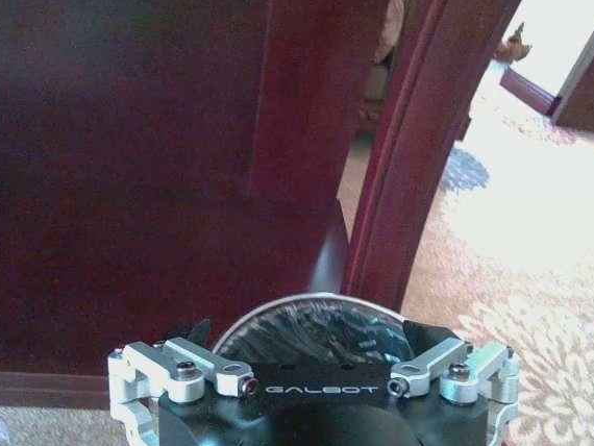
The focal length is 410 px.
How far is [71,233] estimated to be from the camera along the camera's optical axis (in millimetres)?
669

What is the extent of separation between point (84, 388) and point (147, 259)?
0.215 metres

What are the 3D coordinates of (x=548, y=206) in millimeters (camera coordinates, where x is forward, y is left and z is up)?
(1151, -707, 45)

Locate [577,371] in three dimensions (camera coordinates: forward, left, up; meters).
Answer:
(0.686, -0.476, -0.252)

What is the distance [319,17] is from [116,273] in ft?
1.699

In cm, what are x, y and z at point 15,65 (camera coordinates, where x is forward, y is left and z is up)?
(65.7, 46.2, 25.9)

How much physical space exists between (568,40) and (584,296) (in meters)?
1.388

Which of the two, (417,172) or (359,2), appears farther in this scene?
(359,2)

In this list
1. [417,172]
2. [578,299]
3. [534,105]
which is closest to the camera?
[417,172]

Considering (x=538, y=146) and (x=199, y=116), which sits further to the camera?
(x=538, y=146)

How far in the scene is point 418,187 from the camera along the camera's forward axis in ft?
1.346

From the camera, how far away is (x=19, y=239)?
2.098 feet

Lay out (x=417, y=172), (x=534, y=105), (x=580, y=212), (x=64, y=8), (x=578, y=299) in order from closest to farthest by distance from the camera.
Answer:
(x=417, y=172) → (x=64, y=8) → (x=578, y=299) → (x=580, y=212) → (x=534, y=105)

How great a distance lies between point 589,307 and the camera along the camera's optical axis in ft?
2.703

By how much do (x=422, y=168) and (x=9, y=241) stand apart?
0.630m

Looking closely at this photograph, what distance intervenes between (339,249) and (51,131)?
0.562m

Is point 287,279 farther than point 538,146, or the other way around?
point 538,146

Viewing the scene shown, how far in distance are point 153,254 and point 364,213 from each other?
38.7cm

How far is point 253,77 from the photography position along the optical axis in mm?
706

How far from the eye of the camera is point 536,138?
5.185 feet

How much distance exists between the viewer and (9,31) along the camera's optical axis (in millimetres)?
630

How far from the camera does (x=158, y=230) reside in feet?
2.324

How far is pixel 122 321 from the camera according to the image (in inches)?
21.71
